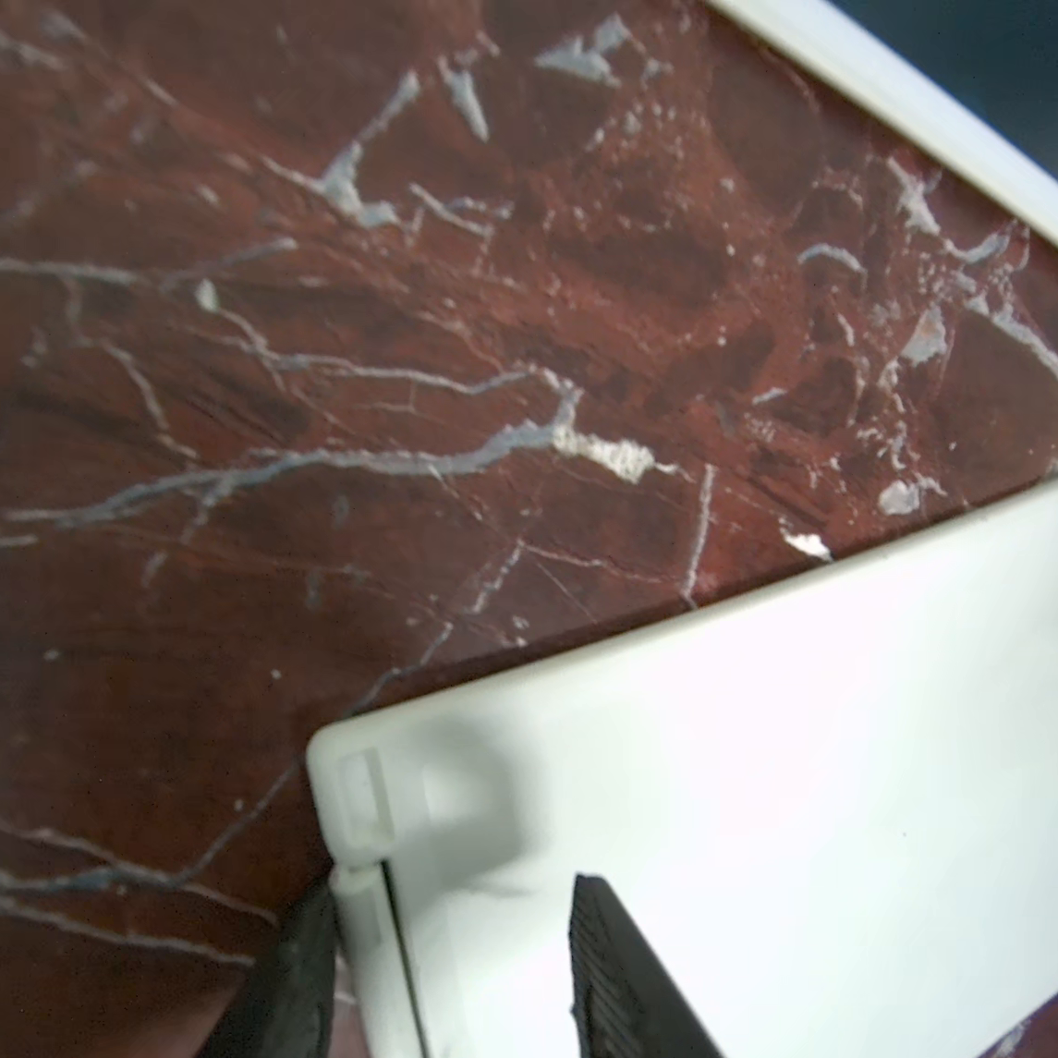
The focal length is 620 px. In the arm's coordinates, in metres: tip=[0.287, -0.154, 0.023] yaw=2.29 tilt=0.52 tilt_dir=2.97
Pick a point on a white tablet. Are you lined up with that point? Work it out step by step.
White tablet: pixel (1036, 90)
Spot straight below the gripper: (435, 876)
Offset right in the image ≈ 0.130 m
Offset up in the image ≈ 0.132 m
Image right, in the arm's axes = (cos(yaw), sin(yaw)) = (cos(2.29), sin(2.29)) = (-0.659, 0.752)
Image up, in the arm's axes = (-sin(yaw), cos(yaw)) = (-0.752, -0.659)
Move = offset right × image right + offset up × image up = 0.130 × (-0.659, 0.752) + 0.132 × (-0.752, -0.659) = (-0.185, 0.011) m
Goal = tip + move = (0.287, -0.154) + (-0.185, 0.011) = (0.102, -0.143) m
Distance to move = √((-0.185)² + 0.011²) = 0.185 m
Lined up (within 0.02 m)? 0.185 ≥ 0.02, so no
